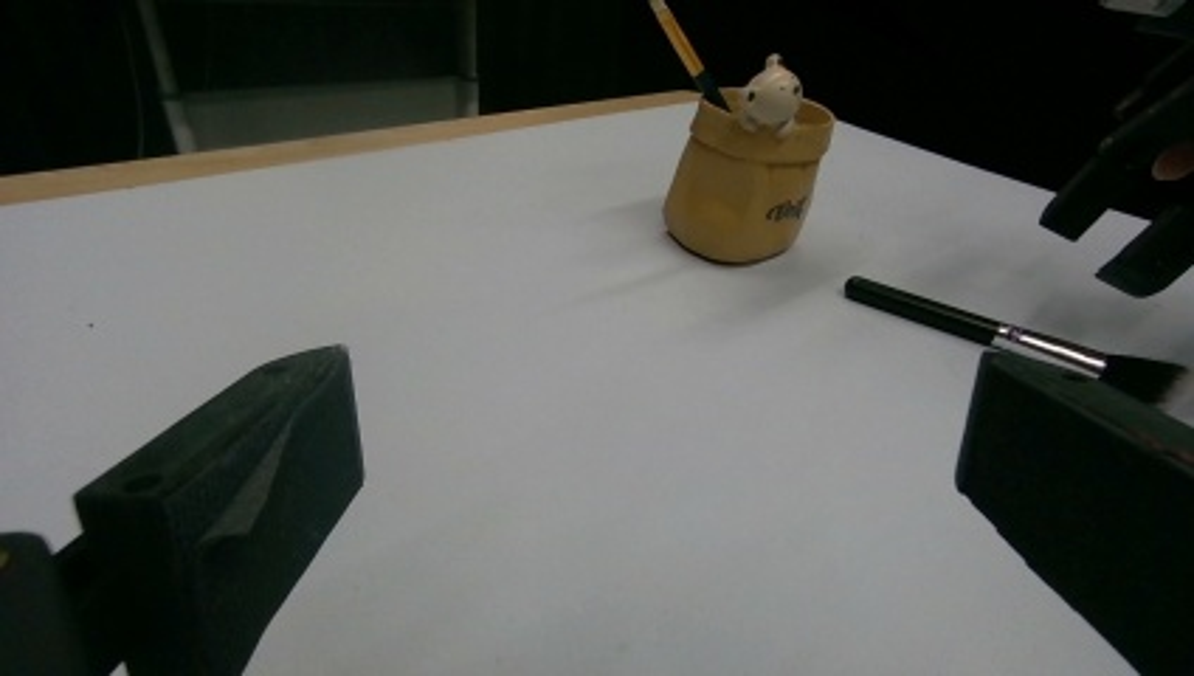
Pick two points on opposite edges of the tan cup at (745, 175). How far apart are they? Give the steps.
Physical span ≈ 7.2 cm
Endpoints: (682, 156), (809, 195)
Span in pixels = √((809 − 682)² + (195 − 156)²) = 133 px
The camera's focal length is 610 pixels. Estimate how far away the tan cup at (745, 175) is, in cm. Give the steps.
Distance from the camera = focal length × physical span / span in pixels = 610 × 7.2 / 133 = 33.0 cm
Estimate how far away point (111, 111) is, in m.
1.318
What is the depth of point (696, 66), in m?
0.313
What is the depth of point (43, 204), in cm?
31.1
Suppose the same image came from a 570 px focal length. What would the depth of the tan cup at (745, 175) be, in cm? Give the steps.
Distance from the camera = focal length × physical span / span in pixels = 570 × 7.2 / 133 = 30.9 cm
